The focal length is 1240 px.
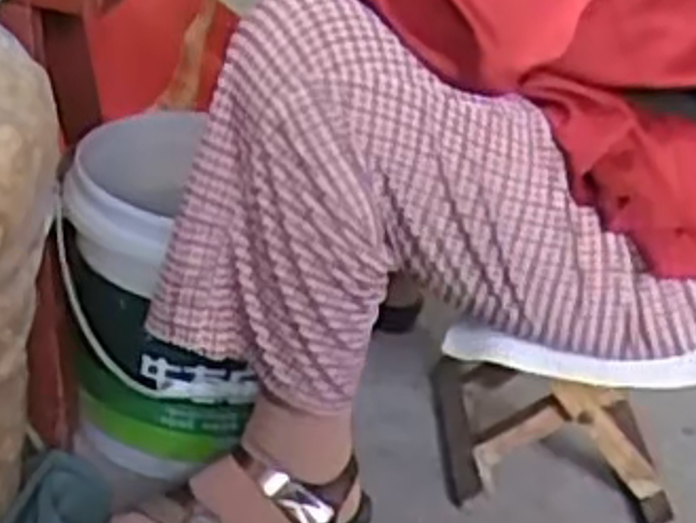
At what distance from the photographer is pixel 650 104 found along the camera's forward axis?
930 mm

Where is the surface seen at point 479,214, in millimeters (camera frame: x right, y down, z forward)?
(92, -33, 898)

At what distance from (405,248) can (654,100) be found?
20.7 centimetres

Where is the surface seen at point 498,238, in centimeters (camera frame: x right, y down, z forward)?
(10.7, -1.7, 90.9)

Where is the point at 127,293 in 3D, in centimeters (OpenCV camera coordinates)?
(-18.4, 2.7, 102.4)

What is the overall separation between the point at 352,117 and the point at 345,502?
0.348 meters

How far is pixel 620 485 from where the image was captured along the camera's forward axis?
47.12 inches

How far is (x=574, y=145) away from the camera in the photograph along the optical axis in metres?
0.897

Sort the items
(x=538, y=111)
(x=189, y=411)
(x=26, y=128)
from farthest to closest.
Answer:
1. (x=189, y=411)
2. (x=538, y=111)
3. (x=26, y=128)

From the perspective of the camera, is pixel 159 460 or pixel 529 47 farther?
pixel 159 460

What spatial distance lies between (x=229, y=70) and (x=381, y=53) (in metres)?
0.103

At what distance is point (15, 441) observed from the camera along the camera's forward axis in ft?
2.960

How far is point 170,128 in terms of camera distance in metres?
1.132

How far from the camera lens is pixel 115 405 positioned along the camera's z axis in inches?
42.42

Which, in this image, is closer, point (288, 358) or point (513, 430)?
point (288, 358)

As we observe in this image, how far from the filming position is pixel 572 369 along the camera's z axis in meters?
1.042

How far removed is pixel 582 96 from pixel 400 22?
0.176 m

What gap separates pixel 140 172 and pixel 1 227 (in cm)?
38.2

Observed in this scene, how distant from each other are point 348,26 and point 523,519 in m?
0.509

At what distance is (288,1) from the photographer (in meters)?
0.824

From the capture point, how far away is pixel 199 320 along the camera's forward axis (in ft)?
2.983

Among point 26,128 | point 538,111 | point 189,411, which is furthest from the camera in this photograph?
point 189,411

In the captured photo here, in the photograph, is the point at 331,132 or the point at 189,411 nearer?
the point at 331,132
